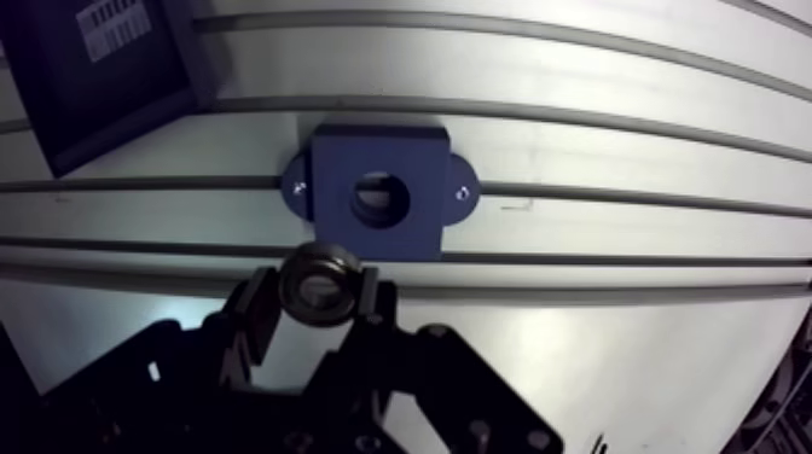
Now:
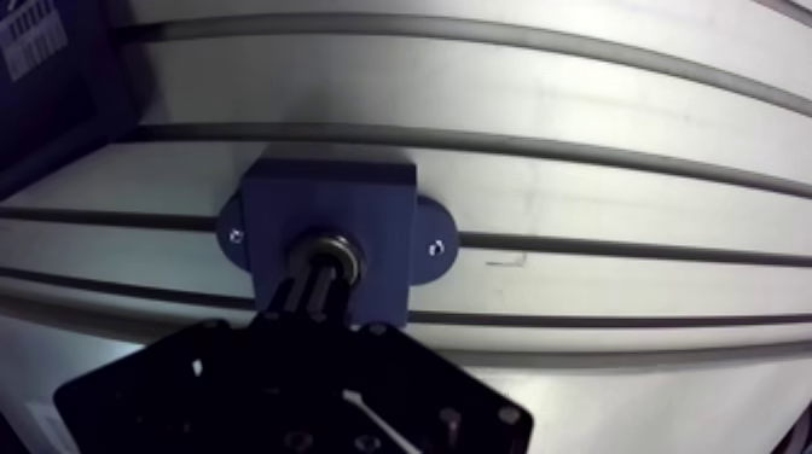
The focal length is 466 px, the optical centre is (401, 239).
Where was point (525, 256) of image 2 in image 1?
[532, 202]
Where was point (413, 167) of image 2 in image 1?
[444, 130]
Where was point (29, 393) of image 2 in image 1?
[75, 363]
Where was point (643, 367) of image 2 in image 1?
[635, 301]
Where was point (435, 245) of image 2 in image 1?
[461, 191]
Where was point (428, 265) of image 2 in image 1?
[456, 207]
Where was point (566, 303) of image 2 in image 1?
[566, 243]
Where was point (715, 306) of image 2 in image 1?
[693, 247]
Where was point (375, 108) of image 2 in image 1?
[413, 83]
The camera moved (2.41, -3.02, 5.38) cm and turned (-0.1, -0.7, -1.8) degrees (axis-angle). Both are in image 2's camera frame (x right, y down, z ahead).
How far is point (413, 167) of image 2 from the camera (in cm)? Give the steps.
In image 1: (444, 130)
Lens distortion: small
With the camera's turn undone = (444, 130) rotated by (0.1, 0.7, 1.8) degrees = (453, 131)
Disparity in x = 453 - 413 = 40 px
Pixels from centre = 453 - 401 = 52 px
Depth = (focal length · move right - pixels from centre · move ahead) / disparity = (466 · 2.41 - 52 · 5.38) / 40 = (1123.06 - 279.76) / 40 = 843.3 / 40 = 21.1 cm
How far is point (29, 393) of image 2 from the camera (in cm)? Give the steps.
In image 1: (75, 363)
Lens distortion: too large to triangulate
Estimated depth ≈ 29.7 cm
